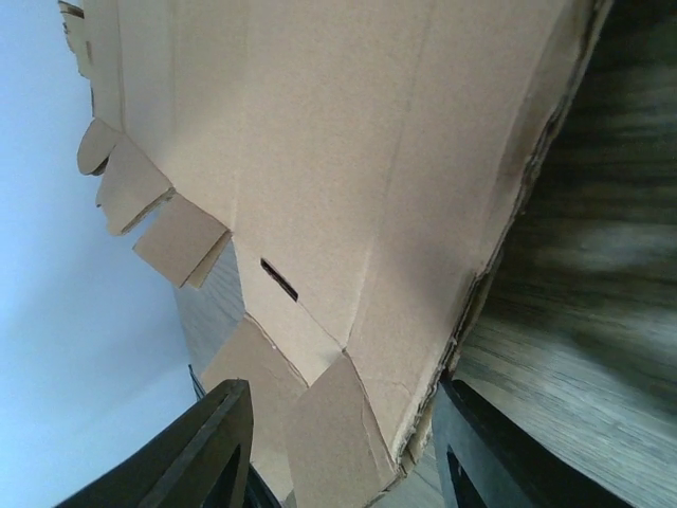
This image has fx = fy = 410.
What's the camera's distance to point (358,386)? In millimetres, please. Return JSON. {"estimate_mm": 134}
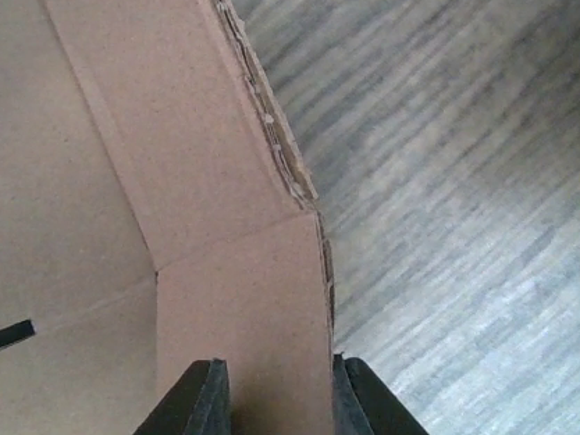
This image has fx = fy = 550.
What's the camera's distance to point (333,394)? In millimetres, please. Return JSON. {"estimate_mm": 88}
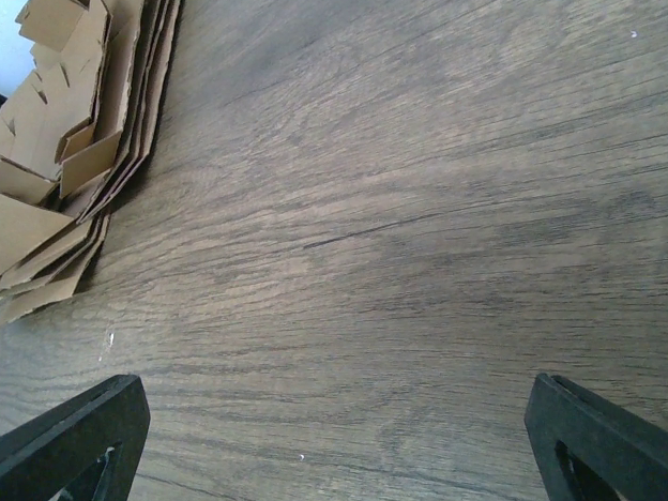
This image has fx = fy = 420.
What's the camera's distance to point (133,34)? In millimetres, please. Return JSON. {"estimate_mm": 423}
